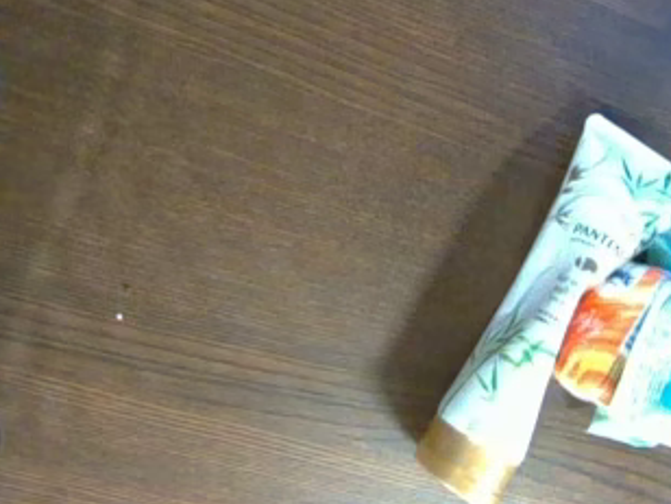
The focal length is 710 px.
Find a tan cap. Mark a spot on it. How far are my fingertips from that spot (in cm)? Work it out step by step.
Where the fingertips would meet: pixel (342, 406), depth ≈ 9.5 cm
Tan cap: pixel (473, 472), depth ≈ 35.6 cm
Forward = object depth − fingertip depth = 35.6 − 9.5 = 26.1 cm
Right of the fingertips ≈ 6.4 cm
Down from the fingertips ≈ 12.6 cm
Distance = √(forward² + right² + down²) = √(26.1² + 6.4² + 12.6²) = 29.7 cm
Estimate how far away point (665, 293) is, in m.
0.373
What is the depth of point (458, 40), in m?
0.400
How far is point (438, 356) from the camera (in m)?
0.395
